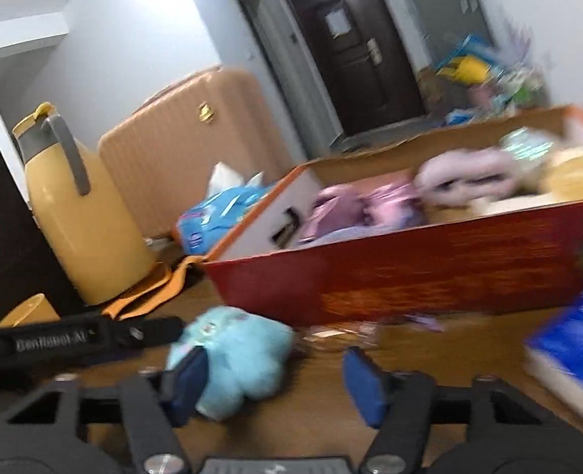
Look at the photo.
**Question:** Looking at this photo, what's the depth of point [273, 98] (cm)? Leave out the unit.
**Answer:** 333.6

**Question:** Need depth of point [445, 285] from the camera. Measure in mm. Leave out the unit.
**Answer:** 211

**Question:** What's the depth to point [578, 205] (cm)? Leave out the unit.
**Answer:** 15.4

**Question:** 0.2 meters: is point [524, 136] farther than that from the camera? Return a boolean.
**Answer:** True

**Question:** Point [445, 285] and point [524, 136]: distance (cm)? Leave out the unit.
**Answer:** 20.2

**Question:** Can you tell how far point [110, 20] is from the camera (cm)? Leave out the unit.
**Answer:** 261.5

